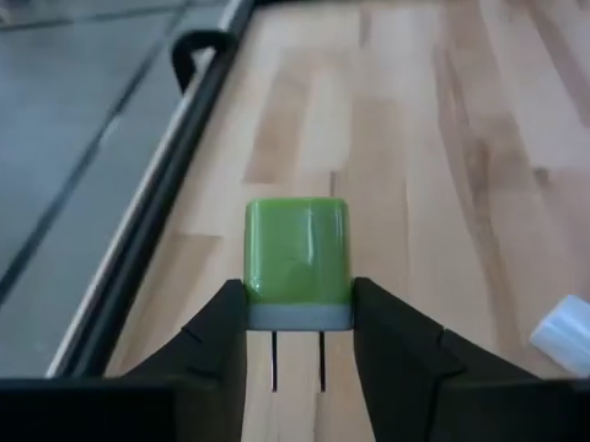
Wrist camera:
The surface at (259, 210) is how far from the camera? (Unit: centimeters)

9.4 cm

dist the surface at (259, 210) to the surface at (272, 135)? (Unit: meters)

0.277 m

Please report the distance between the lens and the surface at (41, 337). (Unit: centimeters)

120.8 cm

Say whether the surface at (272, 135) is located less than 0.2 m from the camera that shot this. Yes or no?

No

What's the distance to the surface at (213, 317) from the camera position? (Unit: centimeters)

7.9 cm

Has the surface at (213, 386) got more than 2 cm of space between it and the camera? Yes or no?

Yes

